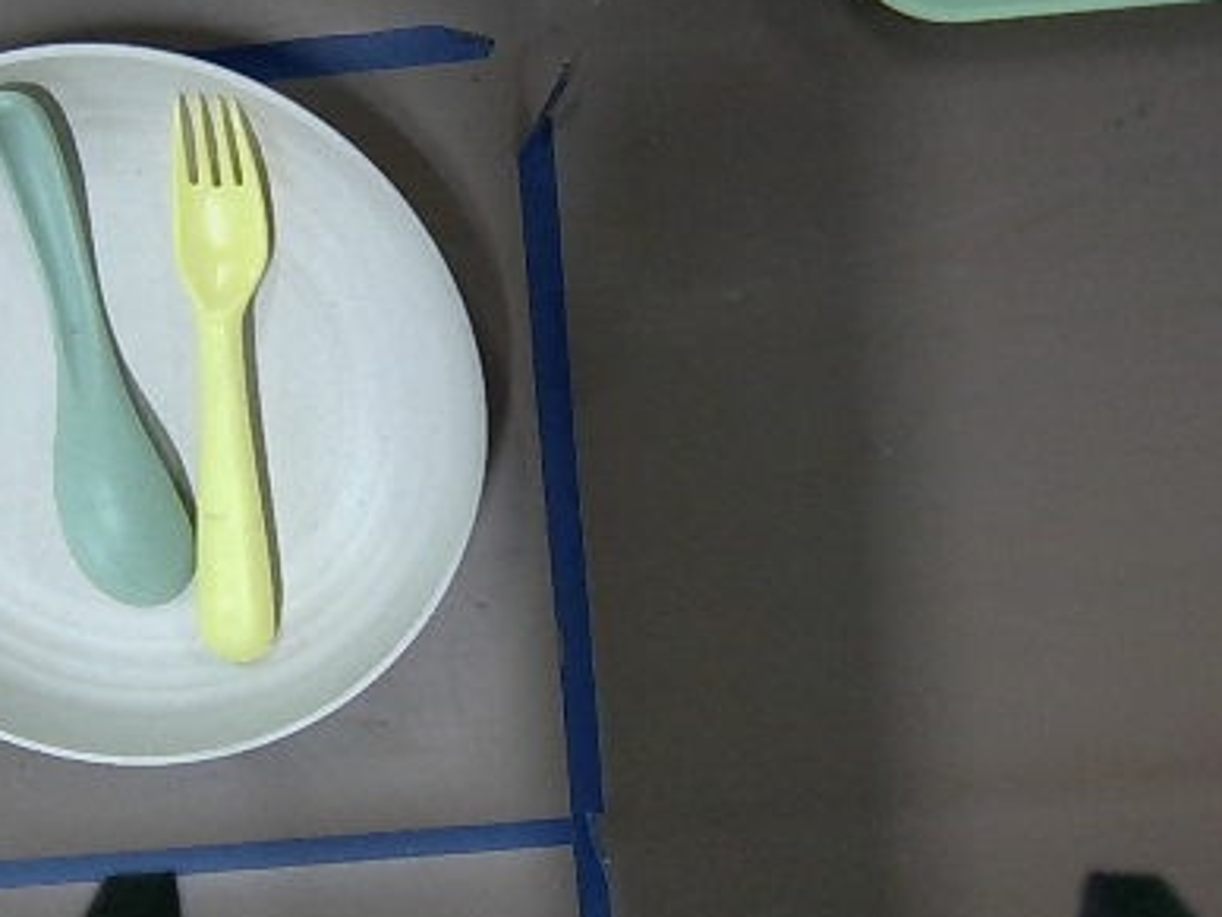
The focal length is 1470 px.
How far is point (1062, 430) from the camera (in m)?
0.420
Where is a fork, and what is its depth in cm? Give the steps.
Position in the image: (222, 168)
Endpoints: (219, 98), (229, 656)
Span in the image = √((229 − 219)² + (656 − 98)²) = 558 px
True span ≈ 15.9 cm
Depth = focal length × true span ÷ span in the image = 1470 × 15.9 ÷ 558 = 41.9 cm
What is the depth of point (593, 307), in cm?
41.3
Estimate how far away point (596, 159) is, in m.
0.400
